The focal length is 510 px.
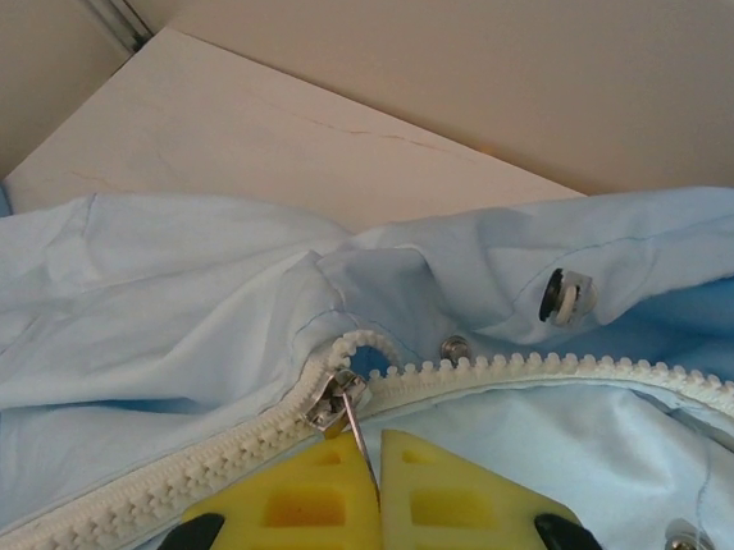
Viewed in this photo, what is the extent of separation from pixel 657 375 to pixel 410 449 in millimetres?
116

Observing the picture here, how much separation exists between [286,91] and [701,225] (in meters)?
0.322

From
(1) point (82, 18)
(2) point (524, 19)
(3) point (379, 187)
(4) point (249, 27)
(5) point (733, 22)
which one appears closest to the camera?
(5) point (733, 22)

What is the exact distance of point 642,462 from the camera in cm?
16.3

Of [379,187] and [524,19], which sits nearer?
[524,19]

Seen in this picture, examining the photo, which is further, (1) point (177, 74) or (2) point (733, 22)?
(1) point (177, 74)

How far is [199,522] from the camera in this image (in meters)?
0.062

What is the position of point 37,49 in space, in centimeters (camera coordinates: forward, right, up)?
(55.2, -36.0, 24.7)

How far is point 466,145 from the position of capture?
324 millimetres

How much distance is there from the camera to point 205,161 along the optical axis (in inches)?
16.03

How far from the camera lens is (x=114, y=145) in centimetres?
46.9

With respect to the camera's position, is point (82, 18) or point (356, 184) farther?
point (82, 18)

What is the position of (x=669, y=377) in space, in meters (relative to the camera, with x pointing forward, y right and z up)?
(0.160, 0.098, -0.033)

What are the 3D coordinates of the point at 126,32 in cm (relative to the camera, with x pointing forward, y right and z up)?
(59.0, -28.2, 28.4)

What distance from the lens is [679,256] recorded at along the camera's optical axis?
0.187m

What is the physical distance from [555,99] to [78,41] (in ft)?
1.855

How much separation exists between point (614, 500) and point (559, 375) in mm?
51

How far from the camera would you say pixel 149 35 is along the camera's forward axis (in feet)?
1.974

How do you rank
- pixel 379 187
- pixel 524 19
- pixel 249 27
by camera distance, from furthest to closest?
pixel 249 27 → pixel 379 187 → pixel 524 19

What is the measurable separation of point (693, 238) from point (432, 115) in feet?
0.598

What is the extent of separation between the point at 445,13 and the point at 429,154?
96mm

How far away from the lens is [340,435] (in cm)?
9.2

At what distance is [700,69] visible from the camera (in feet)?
0.583
